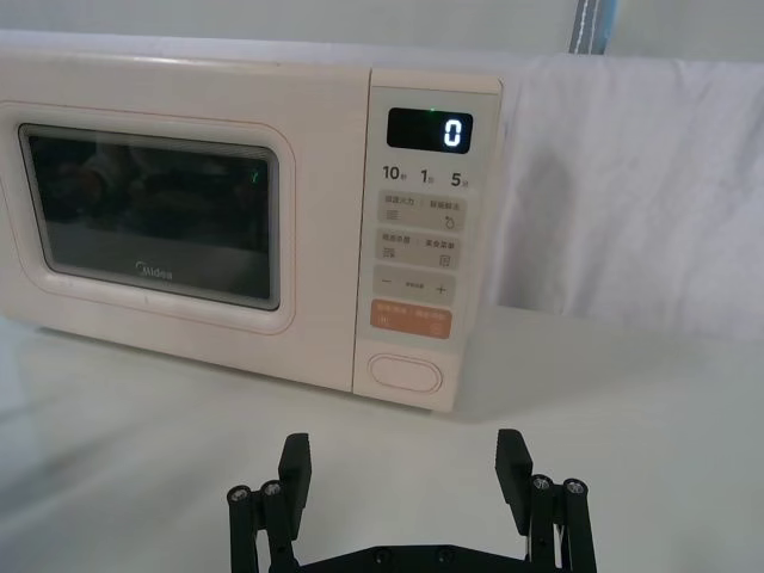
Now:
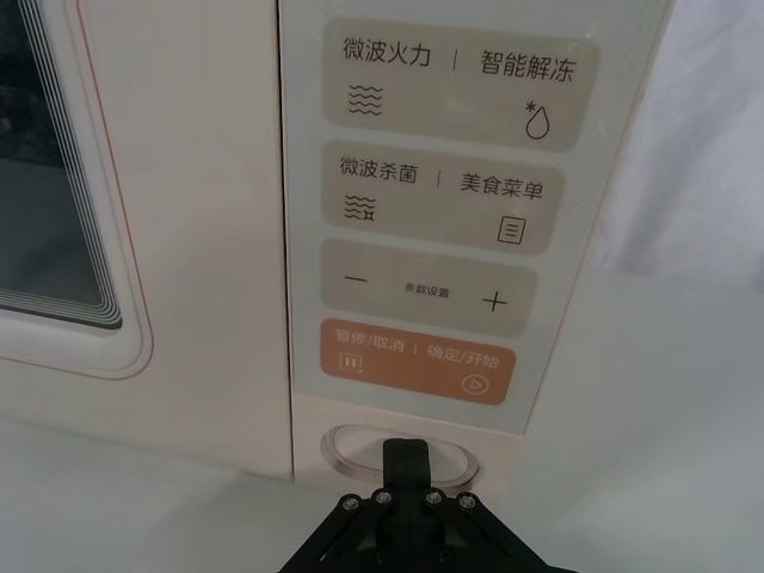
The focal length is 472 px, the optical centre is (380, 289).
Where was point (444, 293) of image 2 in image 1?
[421, 286]
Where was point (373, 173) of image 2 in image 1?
[394, 239]
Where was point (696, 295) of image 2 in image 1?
[614, 330]
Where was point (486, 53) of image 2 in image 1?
[431, 201]
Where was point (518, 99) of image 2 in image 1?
[442, 215]
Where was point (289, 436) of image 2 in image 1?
[352, 363]
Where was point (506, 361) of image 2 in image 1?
[448, 316]
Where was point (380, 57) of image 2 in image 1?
[397, 201]
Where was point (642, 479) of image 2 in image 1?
[543, 412]
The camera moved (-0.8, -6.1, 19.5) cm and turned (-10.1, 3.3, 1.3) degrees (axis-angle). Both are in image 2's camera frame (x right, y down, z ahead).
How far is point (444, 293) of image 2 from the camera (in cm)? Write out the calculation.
Same point in image 1: (421, 286)
Lens distortion: small
With the camera's turn undone = (421, 286) rotated by (10.1, -3.3, -1.3) degrees = (393, 201)
Parallax in y = 201 - 293 = -92 px
Pixels from centre = 201 - 289 = -88 px
Depth = (focal length * move down - pixels from centre * move ahead) / parallax = (472 * (-6.1) - (-88) * 19.5) / (-92) = (-2879.2 - (-1716)) / (-92) = -1163.2 / (-92) = 12.6 cm
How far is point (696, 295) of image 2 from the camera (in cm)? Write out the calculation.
Same point in image 1: (614, 330)
Lens distortion: small
With the camera's turn undone = (614, 330) rotated by (10.1, -3.3, -1.3) degrees = (581, 242)
Parallax in x = 581 - 696 = -115 px
Pixels from centre = 581 - 380 = 201 px
Depth = (focal length * move right - pixels from centre * move ahead) / parallax = (472 * (-0.8) - 201 * 19.5) / (-115) = (-377.6 - 3919.5) / (-115) = -4297.1 / (-115) = 37.4 cm
